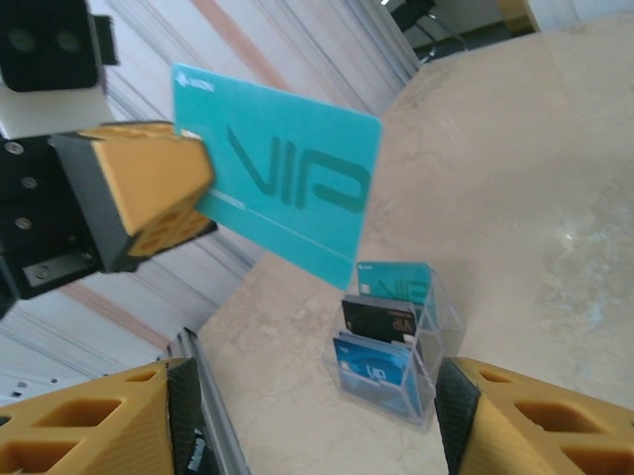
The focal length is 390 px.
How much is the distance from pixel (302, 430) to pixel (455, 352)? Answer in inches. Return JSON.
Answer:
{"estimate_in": 7.0}
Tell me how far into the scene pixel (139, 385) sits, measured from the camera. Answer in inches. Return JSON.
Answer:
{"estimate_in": 3.0}
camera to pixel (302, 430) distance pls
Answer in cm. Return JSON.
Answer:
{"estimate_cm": 39.9}
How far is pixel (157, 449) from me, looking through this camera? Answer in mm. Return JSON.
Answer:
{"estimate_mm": 73}
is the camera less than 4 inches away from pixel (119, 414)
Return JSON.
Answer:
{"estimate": true}
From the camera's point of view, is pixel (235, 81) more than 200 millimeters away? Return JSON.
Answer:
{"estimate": false}
